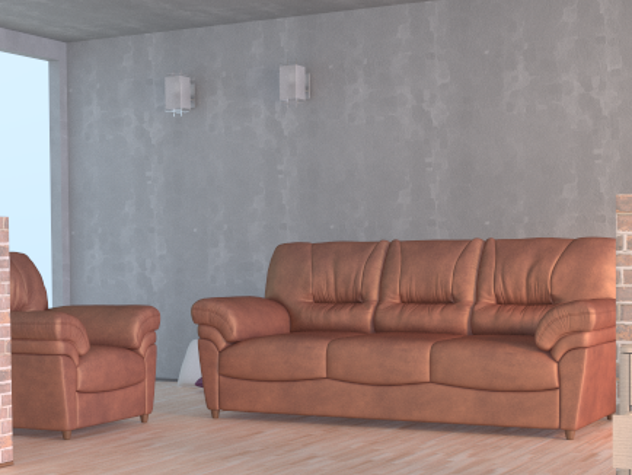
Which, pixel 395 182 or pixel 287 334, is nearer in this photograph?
pixel 287 334

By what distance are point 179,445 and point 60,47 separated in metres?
4.37

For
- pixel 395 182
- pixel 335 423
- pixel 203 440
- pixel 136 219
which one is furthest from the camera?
pixel 136 219

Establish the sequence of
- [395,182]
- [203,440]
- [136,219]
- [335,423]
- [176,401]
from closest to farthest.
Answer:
[203,440] < [335,423] < [176,401] < [395,182] < [136,219]

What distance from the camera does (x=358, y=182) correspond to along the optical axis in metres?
8.48

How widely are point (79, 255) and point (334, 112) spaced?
226 centimetres

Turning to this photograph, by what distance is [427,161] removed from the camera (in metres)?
8.28

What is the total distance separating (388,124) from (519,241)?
1.63 metres

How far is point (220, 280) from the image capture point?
29.3 ft

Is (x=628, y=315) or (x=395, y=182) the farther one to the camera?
(x=395, y=182)

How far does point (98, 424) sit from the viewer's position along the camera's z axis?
20.8 feet

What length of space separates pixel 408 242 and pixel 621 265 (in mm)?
3283

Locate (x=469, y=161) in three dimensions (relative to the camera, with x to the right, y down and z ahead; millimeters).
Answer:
(947, -471, 8159)

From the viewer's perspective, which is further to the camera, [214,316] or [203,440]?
[214,316]

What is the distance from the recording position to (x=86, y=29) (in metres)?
8.99

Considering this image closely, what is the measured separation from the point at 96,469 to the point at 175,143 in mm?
4147

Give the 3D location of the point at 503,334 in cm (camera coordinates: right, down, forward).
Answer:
(98, 51, 687)

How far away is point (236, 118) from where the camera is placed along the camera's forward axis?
349 inches

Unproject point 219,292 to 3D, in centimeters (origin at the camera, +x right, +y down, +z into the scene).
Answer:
(-67, 38, 892)

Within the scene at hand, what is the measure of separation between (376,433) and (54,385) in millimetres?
1592

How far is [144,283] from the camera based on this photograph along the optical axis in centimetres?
919

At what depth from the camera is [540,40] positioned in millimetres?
7981

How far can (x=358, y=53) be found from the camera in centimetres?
849
